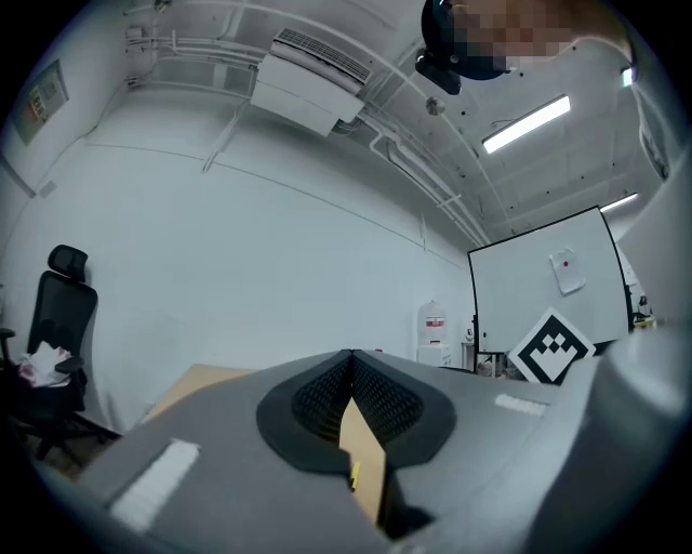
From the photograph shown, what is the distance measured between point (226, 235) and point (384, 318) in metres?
1.39

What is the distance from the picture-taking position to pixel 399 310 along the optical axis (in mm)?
1569

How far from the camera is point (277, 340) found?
91.6 centimetres

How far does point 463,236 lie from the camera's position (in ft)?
11.19

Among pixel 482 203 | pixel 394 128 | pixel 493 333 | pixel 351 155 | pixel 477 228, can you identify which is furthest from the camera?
pixel 482 203

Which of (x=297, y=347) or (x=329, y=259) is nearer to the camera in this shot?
(x=297, y=347)

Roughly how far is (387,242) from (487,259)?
95.1 cm

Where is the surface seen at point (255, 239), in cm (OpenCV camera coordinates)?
(-60.1, -22.2, 96.5)

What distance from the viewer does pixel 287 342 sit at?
945 mm

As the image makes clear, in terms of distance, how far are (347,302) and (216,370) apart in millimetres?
957

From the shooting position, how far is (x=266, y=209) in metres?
1.04

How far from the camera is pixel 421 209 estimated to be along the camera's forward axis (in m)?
2.33

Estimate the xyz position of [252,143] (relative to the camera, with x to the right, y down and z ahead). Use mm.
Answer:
(-823, -1123, 1057)

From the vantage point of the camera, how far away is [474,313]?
112.47 inches

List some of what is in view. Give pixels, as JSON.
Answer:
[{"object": "knife", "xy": [354, 476]}]

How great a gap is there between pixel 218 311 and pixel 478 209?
4.55 meters

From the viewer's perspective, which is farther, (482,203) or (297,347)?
(482,203)

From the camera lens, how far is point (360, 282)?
1.36 metres
